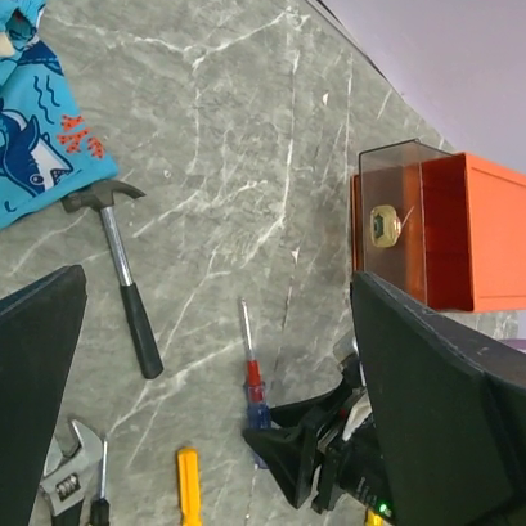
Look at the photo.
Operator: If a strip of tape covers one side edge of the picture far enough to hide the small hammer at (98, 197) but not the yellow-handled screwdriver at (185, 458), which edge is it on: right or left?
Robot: left
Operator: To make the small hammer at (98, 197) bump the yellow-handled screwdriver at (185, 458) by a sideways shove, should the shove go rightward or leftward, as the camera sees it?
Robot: rightward
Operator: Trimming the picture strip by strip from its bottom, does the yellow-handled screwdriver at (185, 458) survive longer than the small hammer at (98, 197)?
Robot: no
